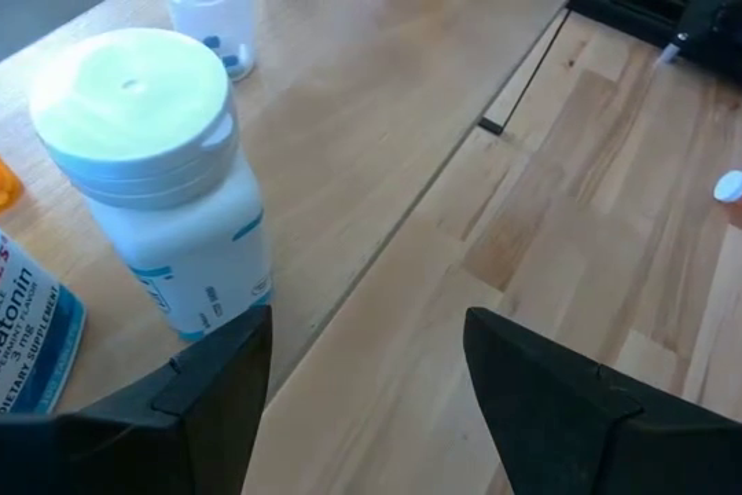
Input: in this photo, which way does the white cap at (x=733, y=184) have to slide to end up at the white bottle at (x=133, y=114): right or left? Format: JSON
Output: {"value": "left"}
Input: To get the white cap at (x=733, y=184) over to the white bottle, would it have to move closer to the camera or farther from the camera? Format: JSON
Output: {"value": "closer"}
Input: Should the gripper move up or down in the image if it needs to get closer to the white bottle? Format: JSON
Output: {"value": "up"}
